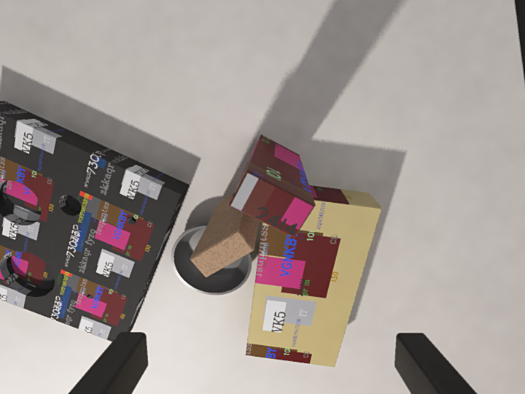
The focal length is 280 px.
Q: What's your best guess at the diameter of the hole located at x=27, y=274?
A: 0.05 m
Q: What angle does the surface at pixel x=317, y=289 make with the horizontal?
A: 0°
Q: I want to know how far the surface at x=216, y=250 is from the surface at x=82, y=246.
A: 0.15 m
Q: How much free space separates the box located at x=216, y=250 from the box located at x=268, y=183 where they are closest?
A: 0.02 m
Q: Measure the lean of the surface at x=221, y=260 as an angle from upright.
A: 90°
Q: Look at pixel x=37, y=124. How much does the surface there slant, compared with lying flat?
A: 89°
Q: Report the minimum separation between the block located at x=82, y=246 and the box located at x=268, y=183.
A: 0.06 m
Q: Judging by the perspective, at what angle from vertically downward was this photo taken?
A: 21°
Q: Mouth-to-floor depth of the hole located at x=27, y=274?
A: 0.01 m
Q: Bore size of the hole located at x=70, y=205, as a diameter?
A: 0.02 m
